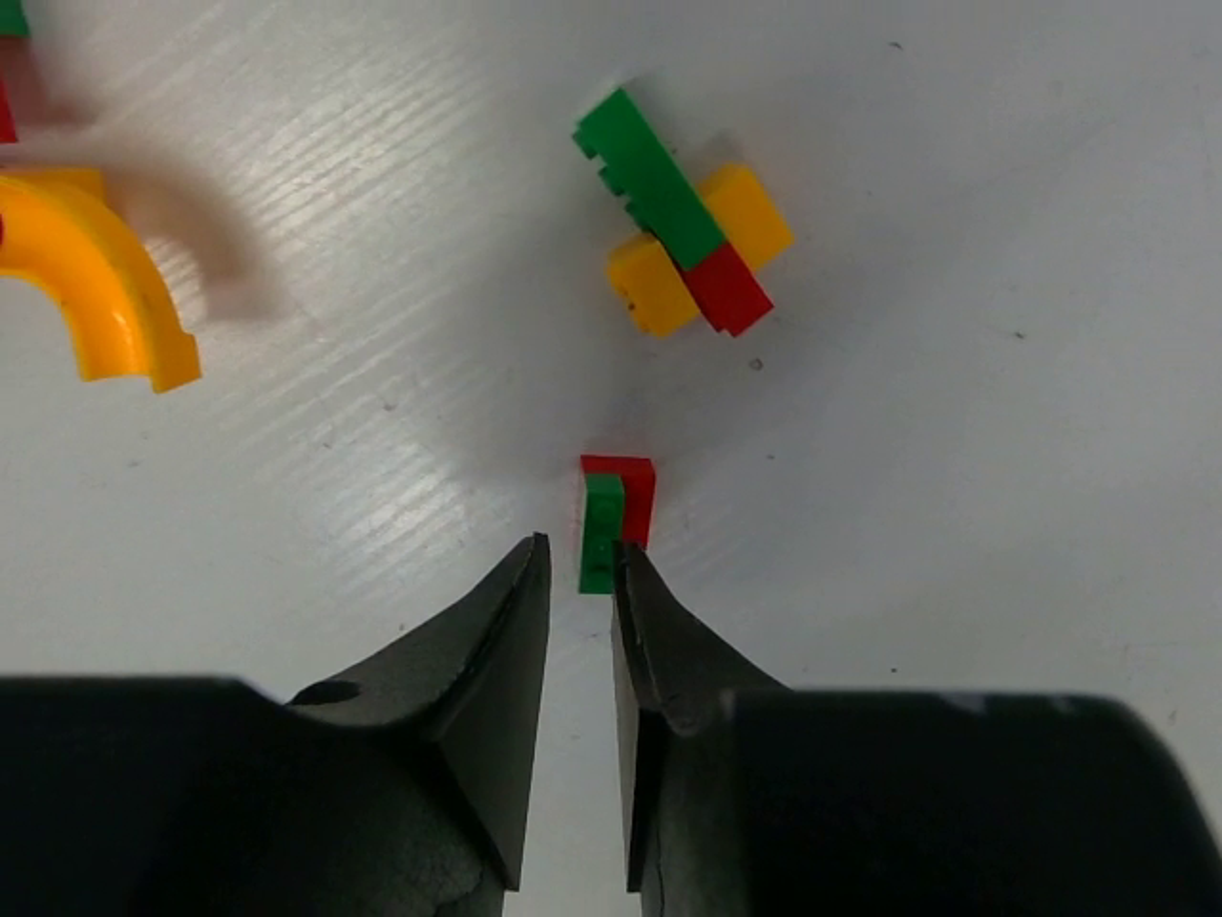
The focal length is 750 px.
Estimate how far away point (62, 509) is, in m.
0.16
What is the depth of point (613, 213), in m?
0.14
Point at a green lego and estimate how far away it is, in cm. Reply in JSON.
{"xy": [638, 170], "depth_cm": 12.7}
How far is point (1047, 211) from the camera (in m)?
0.15
